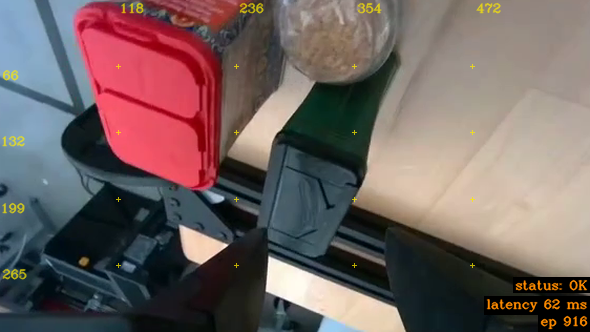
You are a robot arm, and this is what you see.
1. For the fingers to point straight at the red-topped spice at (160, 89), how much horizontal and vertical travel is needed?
0.051 metres left and 0.048 metres up
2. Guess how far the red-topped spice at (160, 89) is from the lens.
0.101 metres
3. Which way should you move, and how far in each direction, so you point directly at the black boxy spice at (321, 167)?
0.003 metres left and 0.026 metres up
